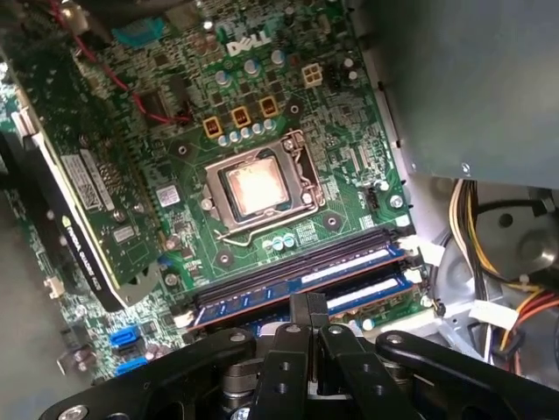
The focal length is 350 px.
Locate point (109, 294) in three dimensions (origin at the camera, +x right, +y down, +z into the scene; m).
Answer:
(-0.080, 0.040, 0.162)

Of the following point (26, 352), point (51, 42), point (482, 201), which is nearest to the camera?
point (51, 42)

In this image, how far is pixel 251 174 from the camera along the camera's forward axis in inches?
8.53

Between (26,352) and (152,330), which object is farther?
(152,330)

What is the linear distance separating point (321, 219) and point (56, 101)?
158 mm

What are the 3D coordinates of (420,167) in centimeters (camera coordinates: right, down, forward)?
(8.5, -2.6, 20.8)

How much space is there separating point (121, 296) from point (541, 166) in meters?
0.177

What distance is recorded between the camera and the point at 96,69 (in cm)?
21.3

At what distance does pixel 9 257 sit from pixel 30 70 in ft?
0.410

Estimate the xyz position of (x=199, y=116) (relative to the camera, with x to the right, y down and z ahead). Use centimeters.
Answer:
(-5.0, -5.9, 21.7)

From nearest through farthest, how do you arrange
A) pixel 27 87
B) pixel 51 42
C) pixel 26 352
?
pixel 27 87, pixel 51 42, pixel 26 352

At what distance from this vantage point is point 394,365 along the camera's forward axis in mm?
108

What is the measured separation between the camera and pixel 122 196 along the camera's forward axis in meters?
0.189

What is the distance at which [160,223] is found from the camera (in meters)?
0.226

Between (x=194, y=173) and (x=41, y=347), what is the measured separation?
0.473 feet

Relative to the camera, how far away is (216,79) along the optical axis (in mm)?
207

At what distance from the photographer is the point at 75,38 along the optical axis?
0.195 metres

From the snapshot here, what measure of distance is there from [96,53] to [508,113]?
22.1 cm

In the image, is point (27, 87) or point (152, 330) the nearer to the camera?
point (27, 87)

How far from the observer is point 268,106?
0.211 metres

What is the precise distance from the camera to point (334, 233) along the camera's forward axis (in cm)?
22.8

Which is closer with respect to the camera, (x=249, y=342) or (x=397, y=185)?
(x=249, y=342)

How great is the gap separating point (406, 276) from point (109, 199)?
17.6 cm
